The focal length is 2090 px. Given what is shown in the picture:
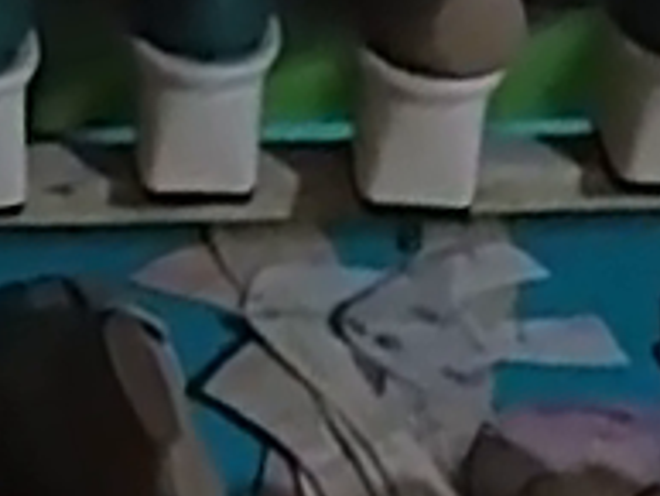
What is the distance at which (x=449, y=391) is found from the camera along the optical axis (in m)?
1.096

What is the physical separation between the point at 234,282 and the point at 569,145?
313mm

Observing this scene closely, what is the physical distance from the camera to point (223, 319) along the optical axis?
1.112 metres

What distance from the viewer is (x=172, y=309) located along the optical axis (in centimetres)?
111.0

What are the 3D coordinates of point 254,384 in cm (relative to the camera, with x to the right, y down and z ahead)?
(-3.8, 7.0, 106.6)

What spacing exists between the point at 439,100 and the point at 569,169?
9.4cm

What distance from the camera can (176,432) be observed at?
0.889m

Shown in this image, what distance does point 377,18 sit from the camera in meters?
0.798

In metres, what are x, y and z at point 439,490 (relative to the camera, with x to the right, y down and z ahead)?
(0.054, 0.120, 1.041)

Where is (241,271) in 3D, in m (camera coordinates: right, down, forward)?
(-0.048, 0.013, 1.138)

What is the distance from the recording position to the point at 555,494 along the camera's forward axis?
2.745 feet

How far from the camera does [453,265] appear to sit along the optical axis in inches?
46.46

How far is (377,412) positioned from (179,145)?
305mm

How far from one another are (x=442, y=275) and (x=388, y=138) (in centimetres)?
38.1

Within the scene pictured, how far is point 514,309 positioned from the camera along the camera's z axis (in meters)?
1.156

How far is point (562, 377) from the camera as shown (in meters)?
1.117
